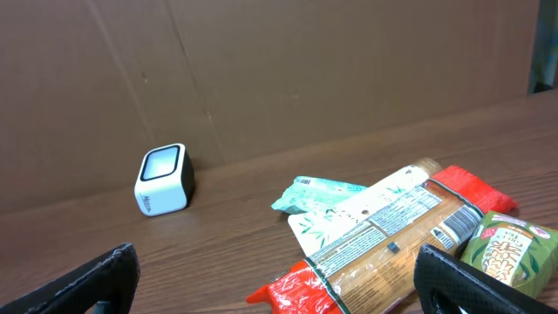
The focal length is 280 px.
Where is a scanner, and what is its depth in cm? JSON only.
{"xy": [164, 178], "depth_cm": 50.3}
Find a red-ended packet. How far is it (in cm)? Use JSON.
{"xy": [393, 253], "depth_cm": 26.2}
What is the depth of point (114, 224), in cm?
52.9
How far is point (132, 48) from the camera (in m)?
0.554
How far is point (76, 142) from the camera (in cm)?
64.0
